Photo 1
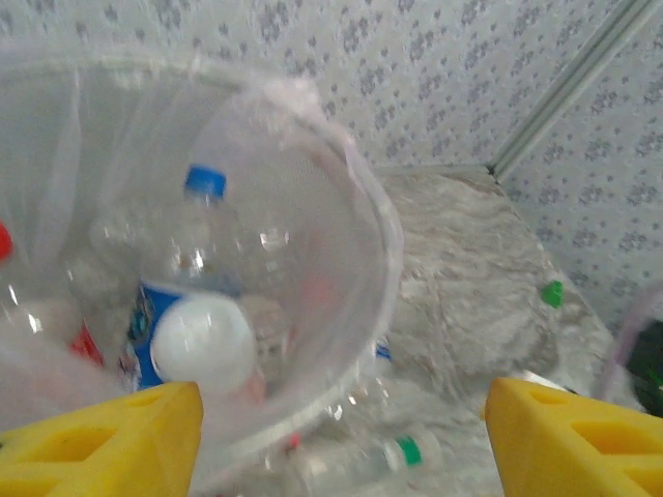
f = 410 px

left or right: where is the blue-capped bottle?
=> left
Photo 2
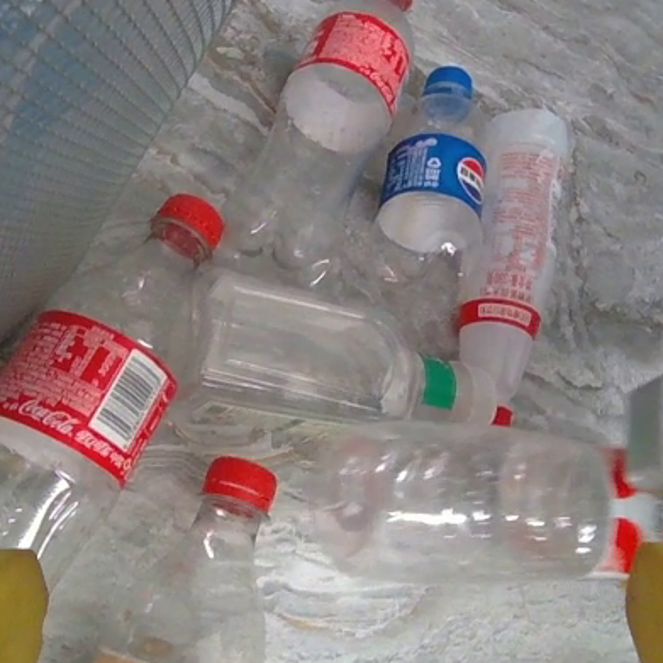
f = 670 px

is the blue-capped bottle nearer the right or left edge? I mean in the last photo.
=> right
